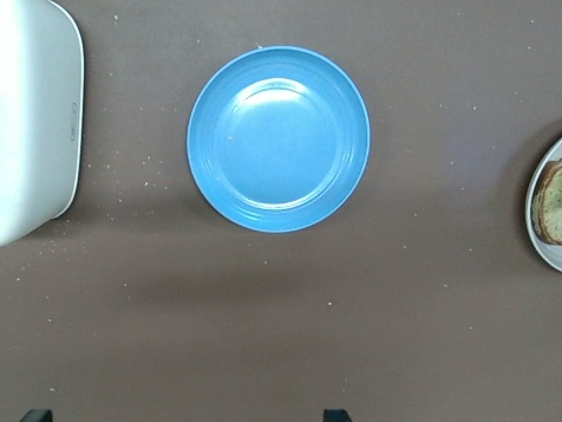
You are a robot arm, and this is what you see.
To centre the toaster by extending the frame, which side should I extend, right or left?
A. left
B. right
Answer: A
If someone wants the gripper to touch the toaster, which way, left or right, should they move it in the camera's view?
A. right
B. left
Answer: B
